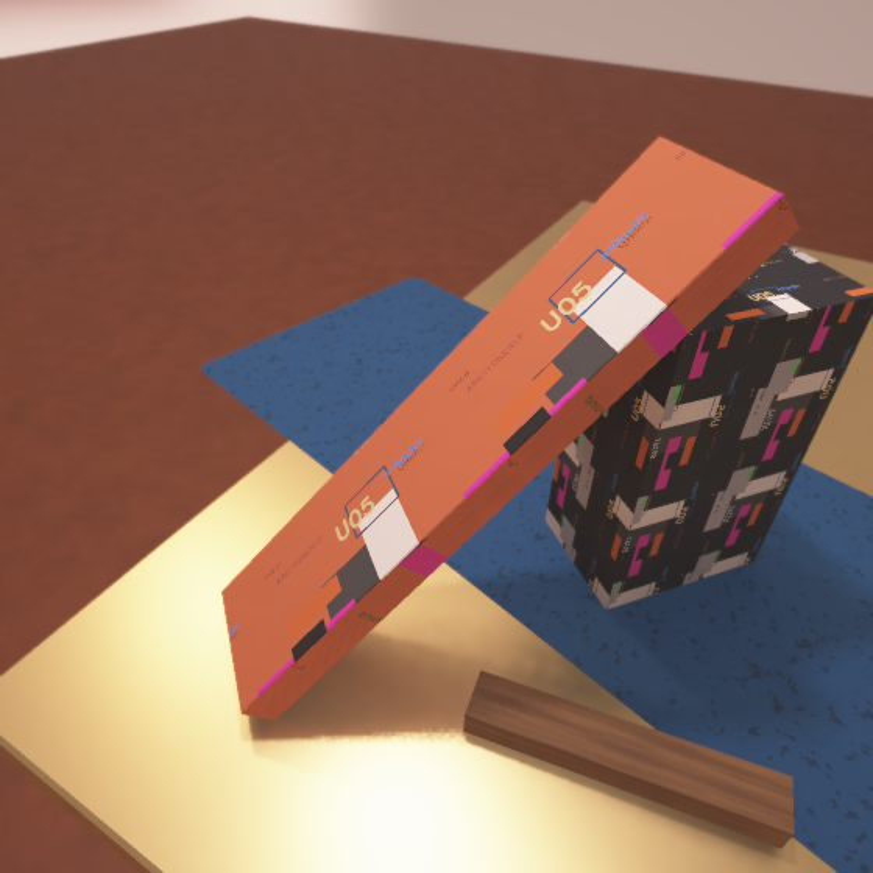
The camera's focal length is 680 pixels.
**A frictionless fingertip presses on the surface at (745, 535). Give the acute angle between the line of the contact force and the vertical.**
Around 90 deg.

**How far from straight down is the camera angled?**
Around 51 deg.

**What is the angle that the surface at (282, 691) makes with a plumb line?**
Around 0 deg.

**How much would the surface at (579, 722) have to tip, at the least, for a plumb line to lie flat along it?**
Around 90 deg.

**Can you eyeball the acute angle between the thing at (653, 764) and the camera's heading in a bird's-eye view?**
Around 70 deg.

